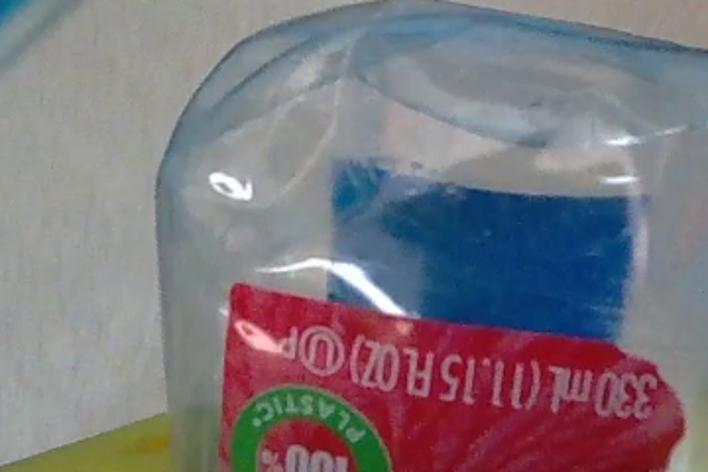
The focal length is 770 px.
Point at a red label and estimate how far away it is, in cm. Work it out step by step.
Location: (419, 469)
Opposite edges: (221, 451), (671, 451)
Apparent span = 671 - 221 = 450 px
True span: about 3.6 cm
Distance = focal length * true span / apparent span = 770 * 3.6 / 450 = 6.2 cm
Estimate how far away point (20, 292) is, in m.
0.478
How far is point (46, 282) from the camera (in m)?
0.480
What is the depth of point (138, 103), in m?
0.534
